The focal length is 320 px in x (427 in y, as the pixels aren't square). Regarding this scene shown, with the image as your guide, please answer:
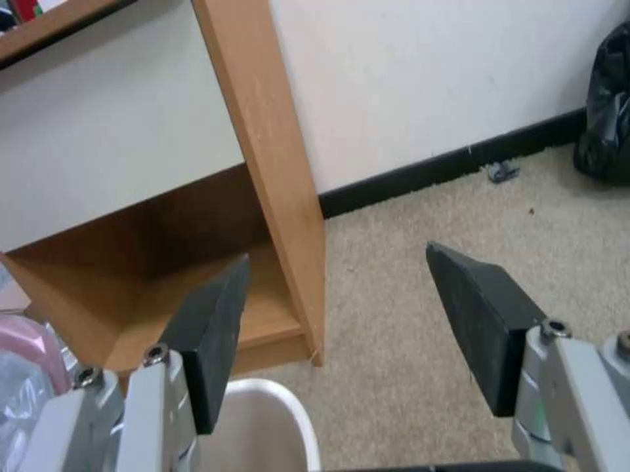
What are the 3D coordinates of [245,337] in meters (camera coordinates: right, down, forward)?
(-0.109, 0.117, 0.506)

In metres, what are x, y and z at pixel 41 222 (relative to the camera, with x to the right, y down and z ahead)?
(-0.355, -0.016, 0.413)

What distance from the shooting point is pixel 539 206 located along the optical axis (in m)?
0.596

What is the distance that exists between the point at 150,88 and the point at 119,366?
15.48 inches

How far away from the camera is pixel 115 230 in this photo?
0.637 metres

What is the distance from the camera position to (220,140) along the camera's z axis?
1.176 ft

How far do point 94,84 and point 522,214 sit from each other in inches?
26.78

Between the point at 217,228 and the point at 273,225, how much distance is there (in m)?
0.406

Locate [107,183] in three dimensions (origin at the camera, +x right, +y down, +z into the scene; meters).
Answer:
(-0.251, -0.051, 0.385)

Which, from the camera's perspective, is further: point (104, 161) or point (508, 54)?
point (508, 54)

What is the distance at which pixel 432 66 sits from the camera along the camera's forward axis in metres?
0.631

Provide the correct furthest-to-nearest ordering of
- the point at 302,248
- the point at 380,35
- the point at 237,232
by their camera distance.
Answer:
the point at 237,232, the point at 380,35, the point at 302,248

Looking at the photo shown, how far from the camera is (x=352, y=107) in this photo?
26.32 inches

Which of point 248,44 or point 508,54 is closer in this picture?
point 248,44

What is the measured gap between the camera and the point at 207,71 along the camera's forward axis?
0.326 meters

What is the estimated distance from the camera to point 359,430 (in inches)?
16.87

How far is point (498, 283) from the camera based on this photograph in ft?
0.299

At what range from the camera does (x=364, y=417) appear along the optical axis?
0.438m

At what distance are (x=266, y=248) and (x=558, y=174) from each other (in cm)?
59.5

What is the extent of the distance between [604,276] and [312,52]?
55.7 cm

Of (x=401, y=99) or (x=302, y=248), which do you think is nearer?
(x=302, y=248)

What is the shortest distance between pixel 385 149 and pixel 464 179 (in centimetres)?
18.4

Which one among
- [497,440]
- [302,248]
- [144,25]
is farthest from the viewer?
[302,248]
